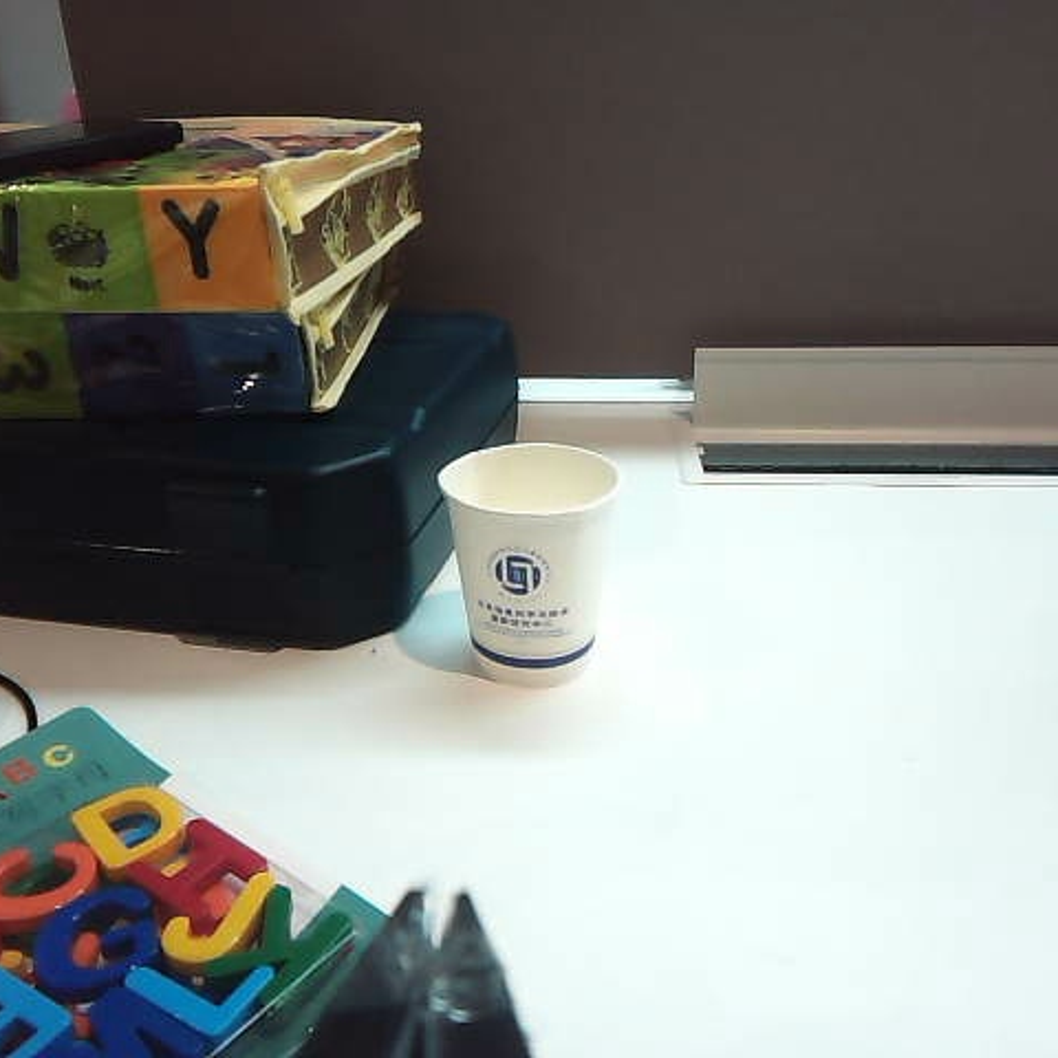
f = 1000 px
1. Can the hand, opened 5 inches, get around the cup? (Y/N)
Y
2. Sanity check: how long is the cup really? In inches, please. Tell me briefly.
Looks like 4.1 inches.
3. The colourful alphabet box near (256, 219) is how far from the camera? In inches, please. Tell me briefly.
15.8 inches from the camera.
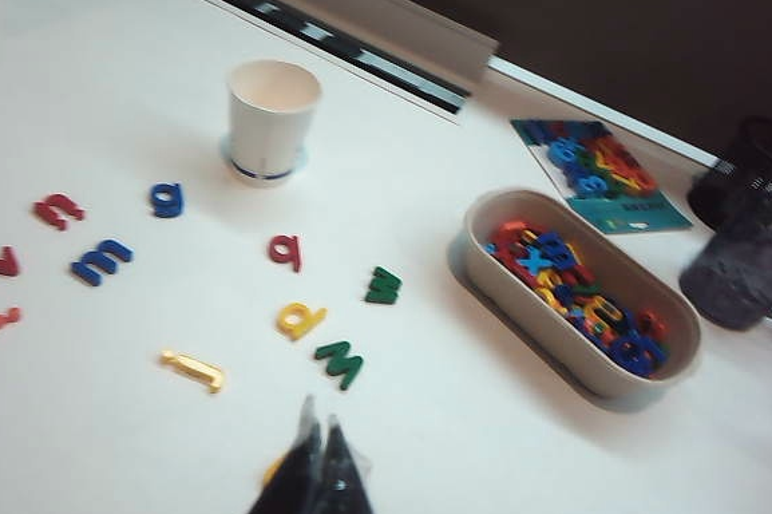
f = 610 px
4. Can the hand, opened 3.1 inches, get around the paper cup near (273, 94)? (Y/N)
Y
5. Sanity check: how long is the paper cup near (273, 94) really? In inches, please. Tell me briefly.
Looks like 3.9 inches.
6. The paper cup near (273, 94) is how far from the camera? In inches, please. Tell me briefly.
19.8 inches from the camera.
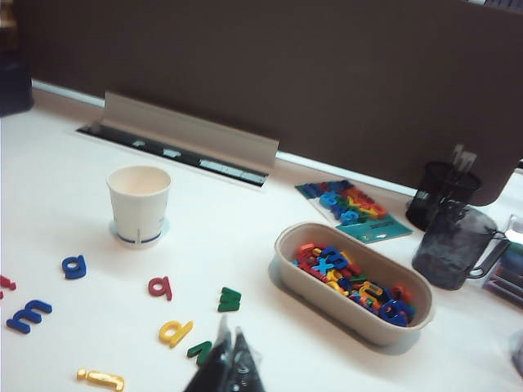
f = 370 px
7. The dark mug near (460, 233) is how far from the camera? In inches, please. Tell me briefly.
18.6 inches from the camera.
